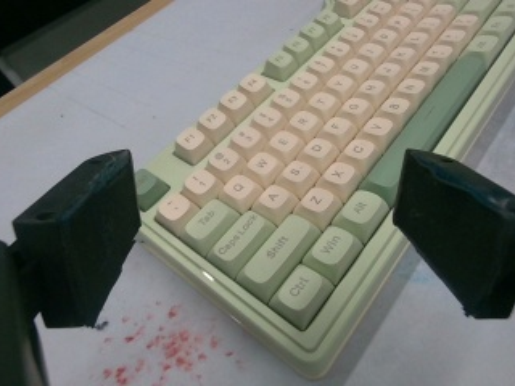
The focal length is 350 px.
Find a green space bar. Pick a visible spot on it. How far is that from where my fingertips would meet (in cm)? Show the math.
Where the fingertips would meet: at (265, 178), depth ≈ 10.8 cm
Green space bar: at (420, 134), depth ≈ 17.7 cm
Ahead = object depth − fingertip depth = 17.7 − 10.8 = 6.9 cm
Right of the fingertips ≈ 8.2 cm
Down from the fingertips ≈ -2.6 cm
Straight-line distance = √(ahead² + right² + down²) = √(6.9² + 8.2² + (-2.6)²) = 11.0 cm
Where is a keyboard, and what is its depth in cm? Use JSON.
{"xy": [269, 185], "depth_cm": 18.2}
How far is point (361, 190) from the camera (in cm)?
16.6
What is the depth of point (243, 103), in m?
0.21
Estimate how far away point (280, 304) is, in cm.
14.0
